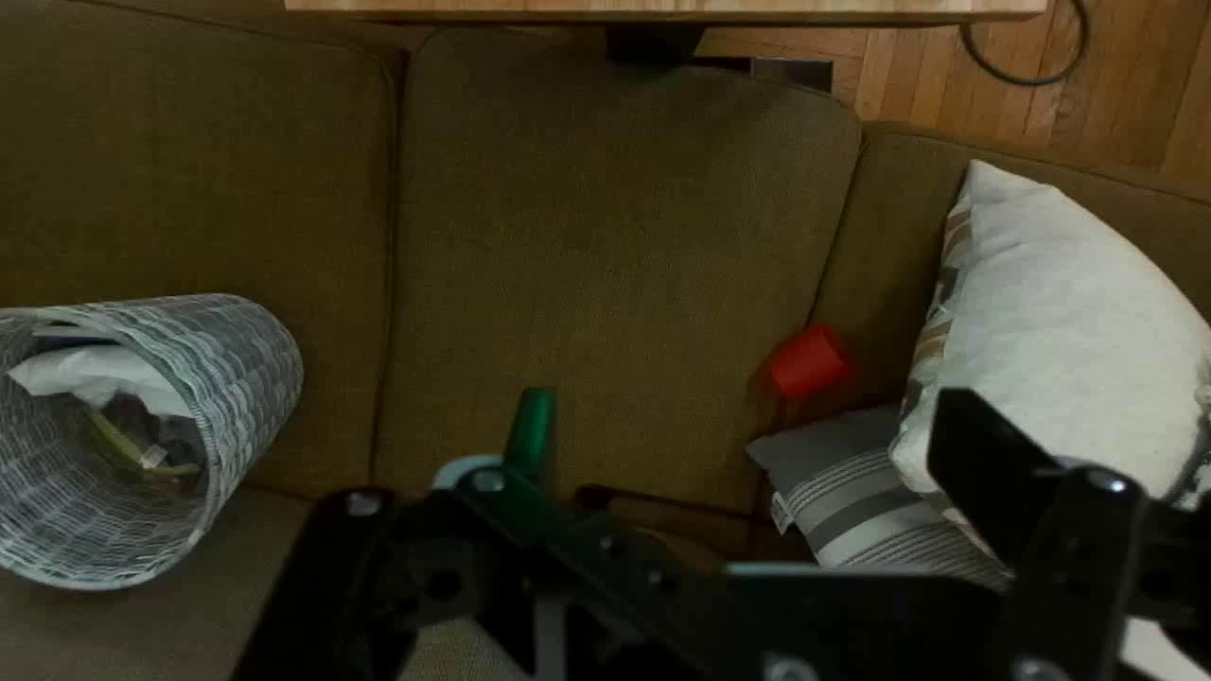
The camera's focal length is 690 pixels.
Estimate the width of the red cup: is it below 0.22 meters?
Yes

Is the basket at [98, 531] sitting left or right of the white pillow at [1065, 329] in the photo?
left

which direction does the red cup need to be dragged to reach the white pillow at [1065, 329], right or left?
right

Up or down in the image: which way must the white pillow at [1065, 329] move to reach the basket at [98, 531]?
down

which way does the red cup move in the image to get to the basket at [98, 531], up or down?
down

